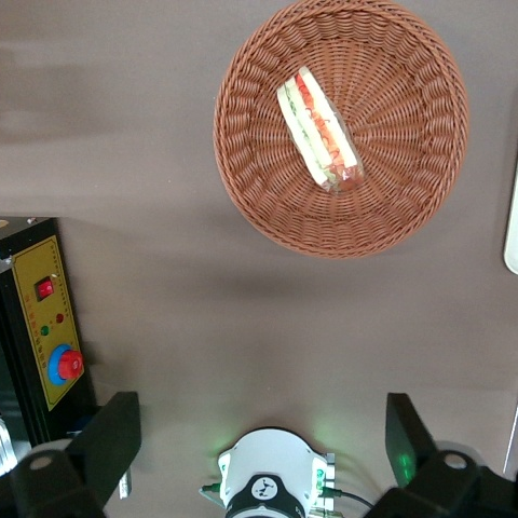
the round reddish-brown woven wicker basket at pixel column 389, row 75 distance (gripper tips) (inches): 17.5
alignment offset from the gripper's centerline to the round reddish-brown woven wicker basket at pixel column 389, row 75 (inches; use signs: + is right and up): 4.8, 8.6
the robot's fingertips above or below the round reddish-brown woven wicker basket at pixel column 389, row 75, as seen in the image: below
